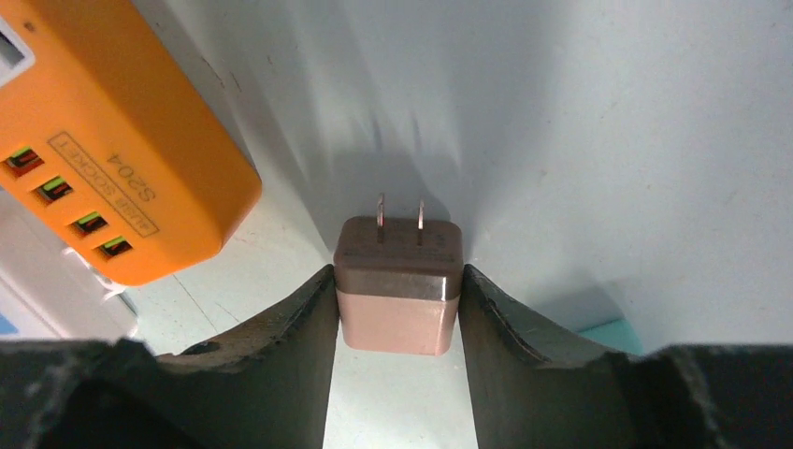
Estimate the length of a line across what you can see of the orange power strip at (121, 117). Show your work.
Physical size ≈ 5.7 cm
Edge pixels: (15, 196), (181, 73)
Size in pixels = √((181 − 15)² + (196 − 73)²) = 207 px
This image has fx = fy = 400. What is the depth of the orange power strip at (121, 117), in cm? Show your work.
Depth = focal length × physical size ÷ size in pixels = 400 × 5.7 ÷ 207 = 11.0 cm
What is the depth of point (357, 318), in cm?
13.5
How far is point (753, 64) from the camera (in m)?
0.106
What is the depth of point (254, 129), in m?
0.129
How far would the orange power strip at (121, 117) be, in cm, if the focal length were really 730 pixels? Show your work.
Depth = focal length × physical size ÷ size in pixels = 730 × 5.7 ÷ 207 = 20.1 cm
